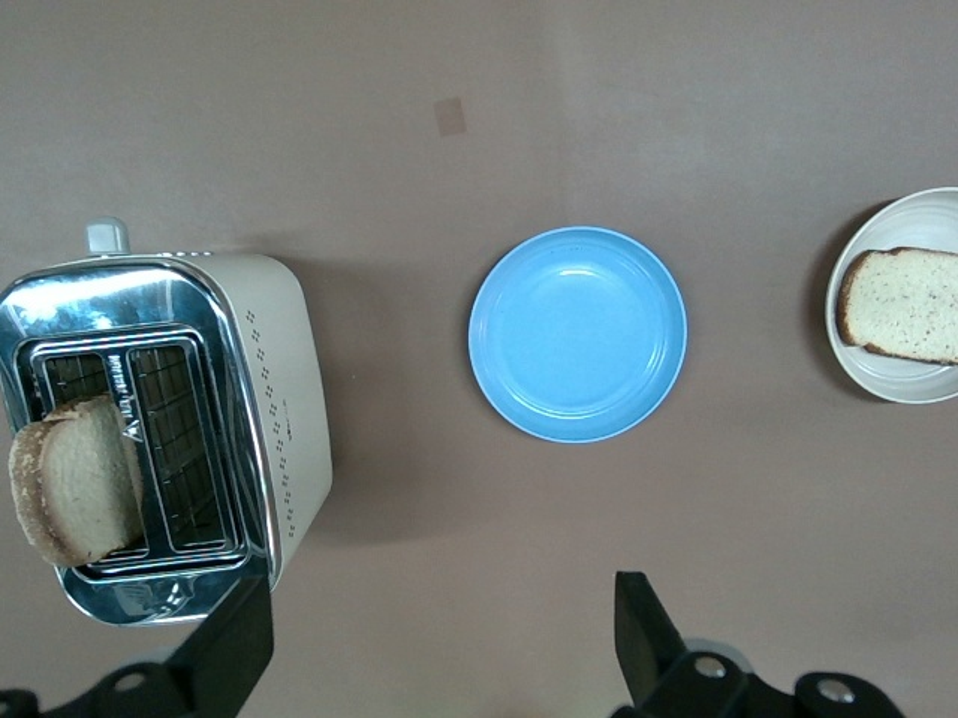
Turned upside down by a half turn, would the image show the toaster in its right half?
yes

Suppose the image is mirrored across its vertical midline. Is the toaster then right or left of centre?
right

